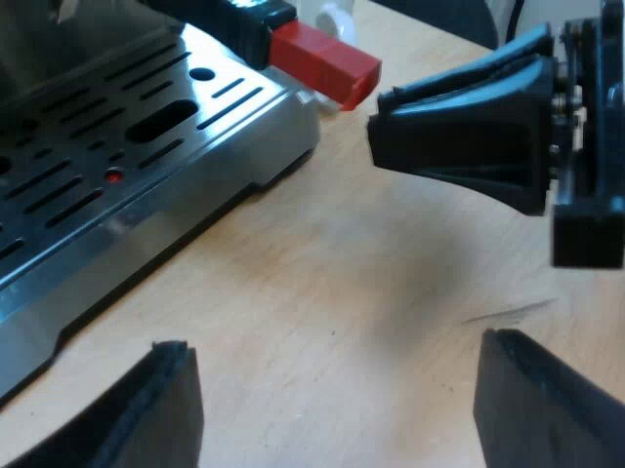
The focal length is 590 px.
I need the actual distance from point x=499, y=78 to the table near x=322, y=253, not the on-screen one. Approx. 19.3 centimeters.
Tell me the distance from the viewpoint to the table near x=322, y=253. Approx. 38.7 centimeters.
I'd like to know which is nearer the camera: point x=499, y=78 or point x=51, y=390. Point x=499, y=78.
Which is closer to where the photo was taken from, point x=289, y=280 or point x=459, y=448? Point x=459, y=448.
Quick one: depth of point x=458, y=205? Approx. 43.7 centimeters.
